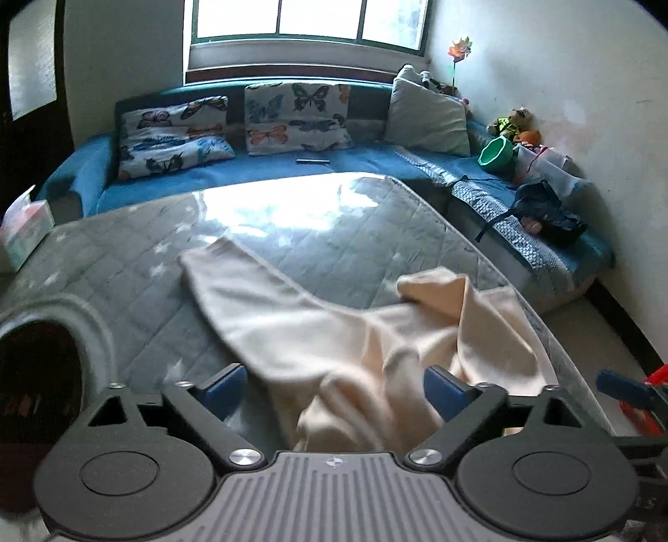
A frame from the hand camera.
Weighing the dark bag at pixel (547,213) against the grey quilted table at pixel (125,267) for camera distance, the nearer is the grey quilted table.
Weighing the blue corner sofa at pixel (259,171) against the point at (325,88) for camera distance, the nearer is the blue corner sofa at pixel (259,171).
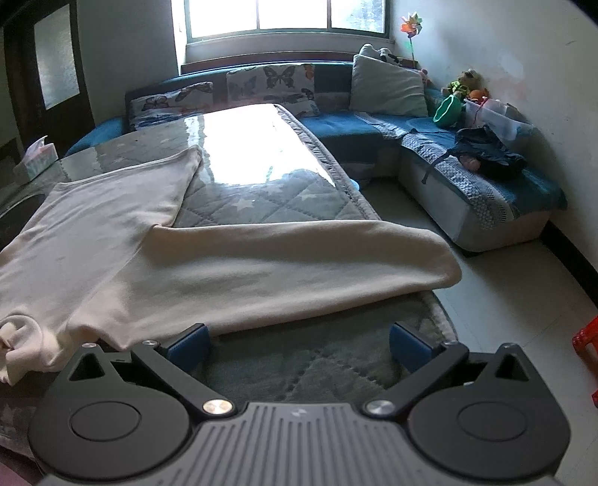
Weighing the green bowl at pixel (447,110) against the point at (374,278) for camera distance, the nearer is the point at (374,278).
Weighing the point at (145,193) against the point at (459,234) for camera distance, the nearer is the point at (145,193).
